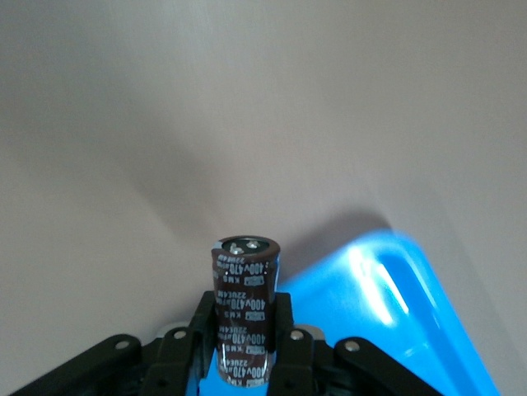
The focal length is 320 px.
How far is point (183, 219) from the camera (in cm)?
24.2
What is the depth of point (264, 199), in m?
0.244
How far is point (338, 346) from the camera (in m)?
0.111
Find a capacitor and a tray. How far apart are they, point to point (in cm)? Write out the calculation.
Capacitor: pixel (244, 309), depth: about 13.2 cm
Tray: pixel (412, 273), depth: about 23.7 cm
Gap in the image plane: about 11.8 cm
Depth gap = 23.7 - 13.2 = 10.5 cm
Distance = sqrt(gap in the image plane^2 + depth gap^2) = sqrt(11.8^2 + 10.5^2) = 15.8 cm
